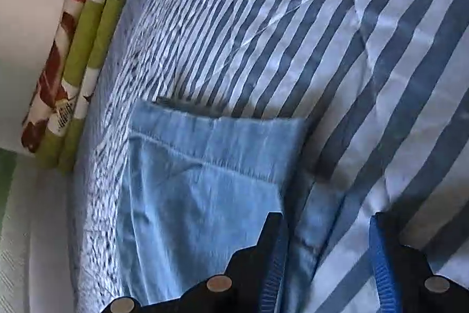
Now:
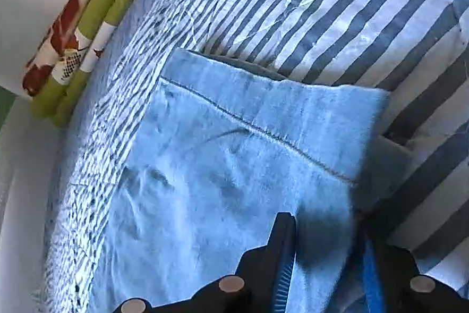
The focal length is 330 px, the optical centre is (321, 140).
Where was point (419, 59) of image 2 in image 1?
[335, 91]
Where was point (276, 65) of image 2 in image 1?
[230, 108]
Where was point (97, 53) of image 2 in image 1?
[87, 99]
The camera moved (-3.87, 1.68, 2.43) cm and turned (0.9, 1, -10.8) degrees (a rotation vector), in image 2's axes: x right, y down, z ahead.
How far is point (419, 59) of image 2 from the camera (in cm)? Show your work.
In image 1: (335, 91)
Lens distortion: too large to triangulate
Estimated depth ≈ 15.3 cm
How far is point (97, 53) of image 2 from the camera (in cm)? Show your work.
In image 1: (87, 99)
Lens distortion: too large to triangulate
Estimated depth ≈ 102.8 cm
